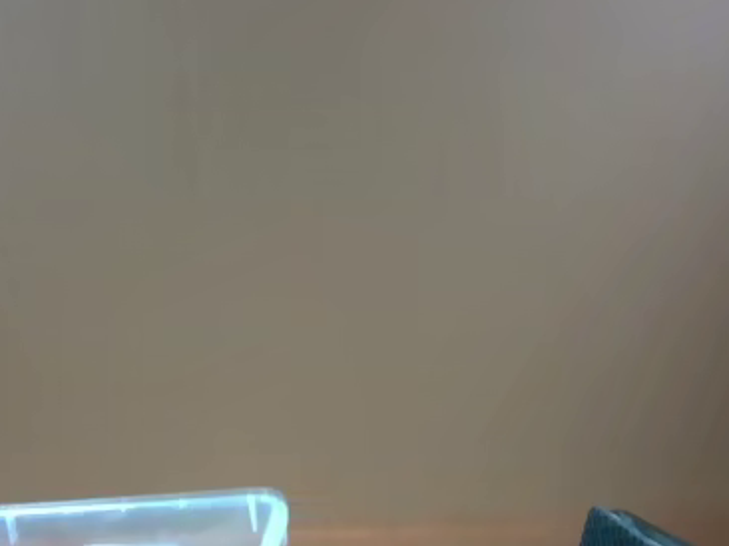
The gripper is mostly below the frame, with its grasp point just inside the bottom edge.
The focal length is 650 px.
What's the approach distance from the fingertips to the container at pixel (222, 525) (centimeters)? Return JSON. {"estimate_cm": 31.4}
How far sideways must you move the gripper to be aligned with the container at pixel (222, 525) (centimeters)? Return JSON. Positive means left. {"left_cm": 5.1}
